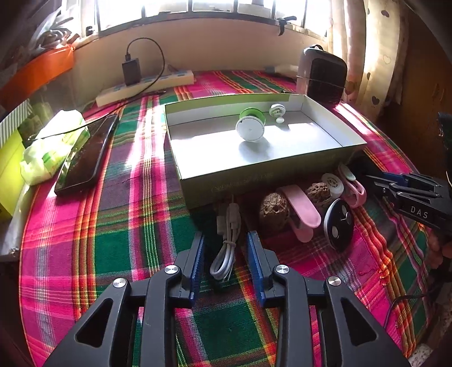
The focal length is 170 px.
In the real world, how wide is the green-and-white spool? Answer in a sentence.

In reality, the green-and-white spool is 0.032 metres wide.

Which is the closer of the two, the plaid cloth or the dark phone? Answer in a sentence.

Of the dark phone and the plaid cloth, the one nearer the lens is the plaid cloth.

